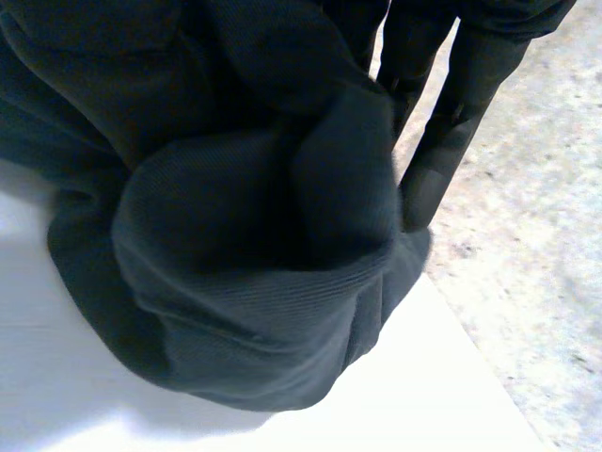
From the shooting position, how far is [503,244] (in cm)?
55.1

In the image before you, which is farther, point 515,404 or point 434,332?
point 515,404

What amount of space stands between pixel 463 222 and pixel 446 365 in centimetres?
28.8

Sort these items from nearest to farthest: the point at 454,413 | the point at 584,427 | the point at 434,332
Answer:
1. the point at 454,413
2. the point at 434,332
3. the point at 584,427

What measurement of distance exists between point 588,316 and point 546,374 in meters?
0.10

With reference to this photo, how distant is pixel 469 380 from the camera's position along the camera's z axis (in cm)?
39.4

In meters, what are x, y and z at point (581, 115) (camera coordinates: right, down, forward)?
(0.399, -0.151, 0.516)

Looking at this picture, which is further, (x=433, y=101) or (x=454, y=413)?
(x=433, y=101)

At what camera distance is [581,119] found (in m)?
0.52

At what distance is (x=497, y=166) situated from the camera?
1.840 feet

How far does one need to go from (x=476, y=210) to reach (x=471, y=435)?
1.191ft

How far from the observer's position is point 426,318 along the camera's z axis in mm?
407

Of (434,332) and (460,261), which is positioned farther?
(460,261)

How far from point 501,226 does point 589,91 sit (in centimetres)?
21.8

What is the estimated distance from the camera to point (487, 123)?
57.1 centimetres

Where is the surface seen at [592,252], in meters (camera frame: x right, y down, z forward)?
(0.402, 0.041, 0.501)

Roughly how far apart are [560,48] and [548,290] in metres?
0.35

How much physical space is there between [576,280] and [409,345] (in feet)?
1.17

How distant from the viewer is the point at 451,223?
58.7cm

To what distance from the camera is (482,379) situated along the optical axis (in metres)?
0.45

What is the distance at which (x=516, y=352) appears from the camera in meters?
0.54

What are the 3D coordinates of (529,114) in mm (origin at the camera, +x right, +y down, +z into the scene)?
(343, -161, 545)

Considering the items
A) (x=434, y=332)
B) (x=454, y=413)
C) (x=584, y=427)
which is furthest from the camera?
(x=584, y=427)
